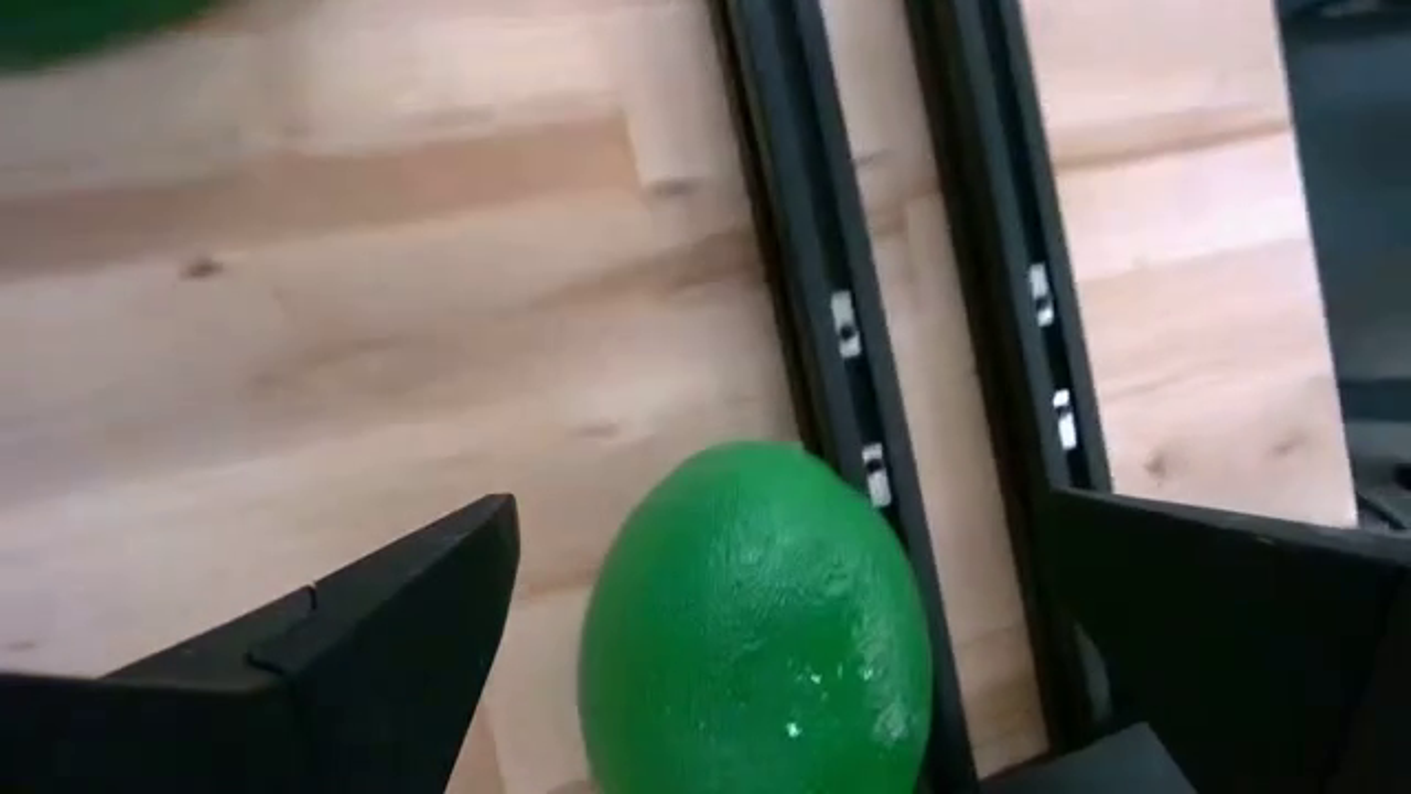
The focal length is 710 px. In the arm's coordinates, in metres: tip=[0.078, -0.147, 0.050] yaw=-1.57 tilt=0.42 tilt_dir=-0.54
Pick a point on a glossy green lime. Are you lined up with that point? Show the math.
Glossy green lime: pixel (757, 660)
Spot straight below the gripper: (743, 494)
Error right in the picture ≈ 0.000 m
Error up in the picture ≈ -0.028 m
Picture right, in the arm's axes = (cos(yaw), sin(yaw)) = (cos(-1.57), sin(-1.57)) = (0.001, -1.000)
Picture up, in the arm's axes = (-sin(yaw), cos(yaw)) = (1.000, 0.001)
Move = error right × picture right + error up × picture up = 0.000 × (0.001, -1.000) + (-0.028) × (1.000, 0.001) = (-0.028, 0.000) m
New position = tip + move = (0.078, -0.147) + (-0.028, 0.000) = (0.050, -0.147) m
Distance to move = √((-0.028)² + 0.000²) = 0.028 m
Lined up (within 0.02 m)? 0.028 ≥ 0.02, so no
